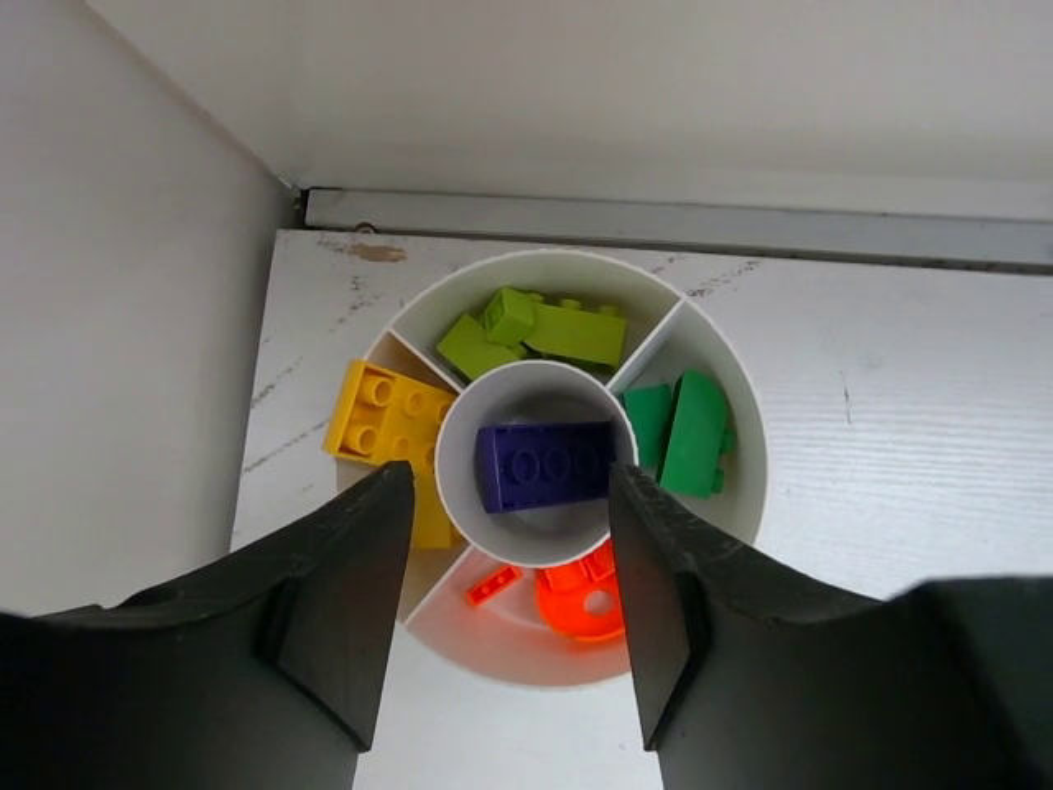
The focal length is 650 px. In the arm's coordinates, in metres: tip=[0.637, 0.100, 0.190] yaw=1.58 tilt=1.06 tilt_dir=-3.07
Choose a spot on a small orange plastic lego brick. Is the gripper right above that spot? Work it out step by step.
Small orange plastic lego brick: pixel (499, 580)
Where the gripper would land: (526, 482)
Offset right in the image ≈ -0.021 m
Offset up in the image ≈ -0.037 m
Image right, in the arm's axes = (cos(yaw), sin(yaw)) = (cos(1.58), sin(1.58)) = (-0.009, 1.000)
Image up, in the arm's axes = (-sin(yaw), cos(yaw)) = (-1.000, -0.009)
Move = offset right × image right + offset up × image up = -0.021 × (-0.009, 1.000) + (-0.037) × (-1.000, -0.009) = (0.037, -0.021) m
Target = tip + move = (0.637, 0.100) + (0.037, -0.021) = (0.674, 0.079) m
Length of the move = √(0.037² + (-0.021)²) = 0.043 m
Lined up (within 0.02 m)? 0.043 ≥ 0.02, so no
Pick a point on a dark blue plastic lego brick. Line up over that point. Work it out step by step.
Dark blue plastic lego brick: pixel (528, 464)
Where the gripper would land: (526, 482)
Offset right in the image ≈ 0.001 m
Offset up in the image ≈ 0.005 m
Image right, in the arm's axes = (cos(yaw), sin(yaw)) = (cos(1.58), sin(1.58)) = (-0.009, 1.000)
Image up, in the arm's axes = (-sin(yaw), cos(yaw)) = (-1.000, -0.009)
Move = offset right × image right + offset up × image up = 0.001 × (-0.009, 1.000) + 0.005 × (-1.000, -0.009) = (-0.005, 0.001) m
Target = tip + move = (0.637, 0.100) + (-0.005, 0.001) = (0.632, 0.101) m
Length of the move = √((-0.005)² + 0.001²) = 0.005 m
Lined up to begin with (within 0.02 m)? 0.005 < 0.02, so yes
